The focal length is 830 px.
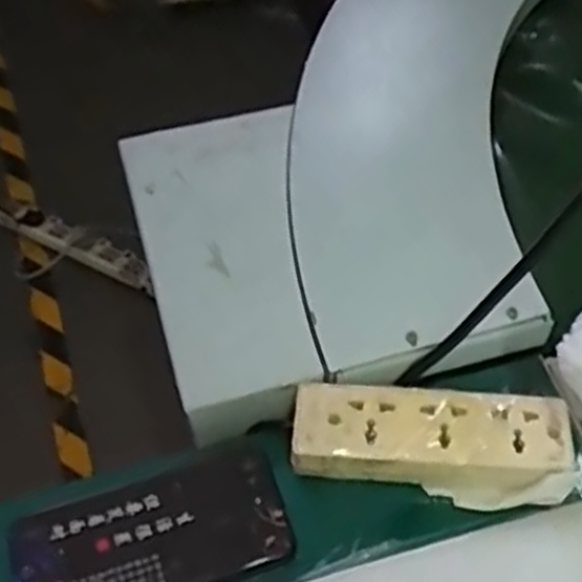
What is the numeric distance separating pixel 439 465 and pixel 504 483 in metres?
0.042

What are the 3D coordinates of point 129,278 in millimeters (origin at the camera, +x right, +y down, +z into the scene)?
(-319, -24, 1669)

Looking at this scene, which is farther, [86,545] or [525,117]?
[525,117]

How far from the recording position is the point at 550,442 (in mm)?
493

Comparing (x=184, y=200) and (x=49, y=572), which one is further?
(x=184, y=200)

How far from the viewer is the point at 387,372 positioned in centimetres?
53.8

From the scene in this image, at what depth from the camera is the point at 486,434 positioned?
1.630 ft

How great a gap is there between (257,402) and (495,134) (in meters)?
0.315

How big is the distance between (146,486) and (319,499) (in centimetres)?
10.5

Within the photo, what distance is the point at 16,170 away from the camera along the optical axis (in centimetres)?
198.1

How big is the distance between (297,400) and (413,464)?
8.0cm

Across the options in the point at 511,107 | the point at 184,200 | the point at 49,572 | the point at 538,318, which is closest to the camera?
the point at 49,572

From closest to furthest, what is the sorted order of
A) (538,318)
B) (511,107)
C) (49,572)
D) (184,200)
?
(49,572)
(538,318)
(184,200)
(511,107)

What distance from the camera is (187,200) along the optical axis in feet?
2.020

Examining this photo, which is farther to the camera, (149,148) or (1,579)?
(149,148)

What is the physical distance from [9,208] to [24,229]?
0.049 m

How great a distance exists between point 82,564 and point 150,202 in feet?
0.825

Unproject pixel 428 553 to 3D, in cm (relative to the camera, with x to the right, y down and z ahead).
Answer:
(8.1, 15.5, 48.4)

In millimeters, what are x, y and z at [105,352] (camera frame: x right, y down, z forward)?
(-406, 136, 1845)

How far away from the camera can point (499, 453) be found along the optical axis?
0.489 meters

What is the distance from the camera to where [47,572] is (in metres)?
0.482

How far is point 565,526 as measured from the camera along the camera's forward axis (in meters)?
0.481

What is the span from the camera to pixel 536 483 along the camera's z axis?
1.605 ft
